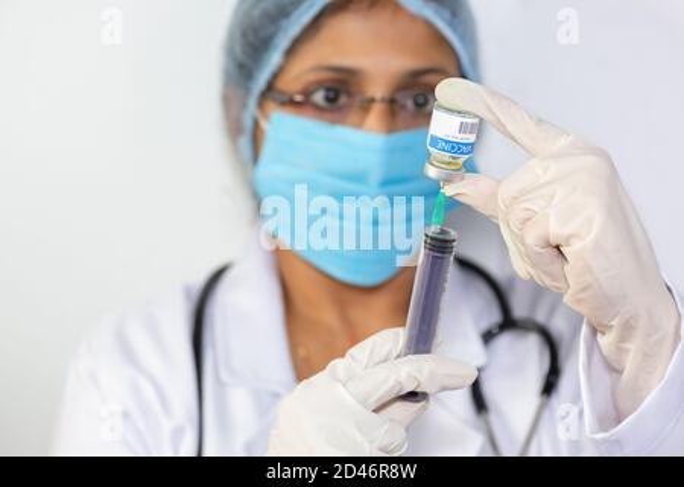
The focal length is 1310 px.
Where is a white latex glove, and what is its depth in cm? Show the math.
Position in the image: (576, 238)
Opposite edges: (464, 79), (661, 375)
Span in the image = √((661 - 464)² + (375 - 79)²) = 356 px
Real span ≈ 20.5 cm
Depth = focal length · real span / span in the image = 1310 · 20.5 / 356 = 75.4 cm
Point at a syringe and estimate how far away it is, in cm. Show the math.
Position in the image: (429, 292)
Opposite edges: (408, 399), (441, 227)
Span in the image = √((441 - 408)² + (399 - 227)²) = 175 px
Real span ≈ 10.3 cm
Depth = focal length · real span / span in the image = 1310 · 10.3 / 175 = 77.1 cm
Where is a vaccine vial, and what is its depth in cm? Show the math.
Position in the image: (450, 143)
Opposite edges: (443, 181), (456, 111)
Span in the image = √((456 - 443)² + (181 - 111)²) = 71 px
Real span ≈ 3.9 cm
Depth = focal length · real span / span in the image = 1310 · 3.9 / 71 = 72.0 cm
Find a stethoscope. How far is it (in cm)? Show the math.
Position in the image: (476, 385)
Opposite edges: (193, 337), (555, 361)
Span in the image = √((555 - 193)² + (361 - 337)²) = 363 px
Real span ≈ 25.7 cm
Depth = focal length · real span / span in the image = 1310 · 25.7 / 363 = 92.7 cm
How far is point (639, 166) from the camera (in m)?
0.94
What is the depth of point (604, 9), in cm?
92.2
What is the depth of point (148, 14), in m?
0.91
